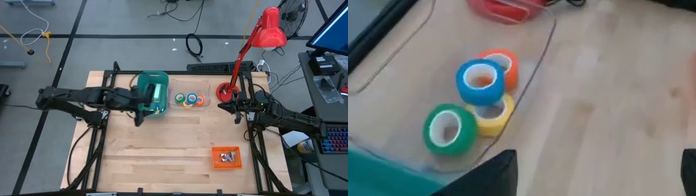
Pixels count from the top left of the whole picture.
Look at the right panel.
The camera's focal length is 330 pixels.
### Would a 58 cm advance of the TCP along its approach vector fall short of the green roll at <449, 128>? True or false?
false

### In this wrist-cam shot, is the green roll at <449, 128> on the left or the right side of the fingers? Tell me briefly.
To reach the green roll at <449, 128>, the hand has to go left.

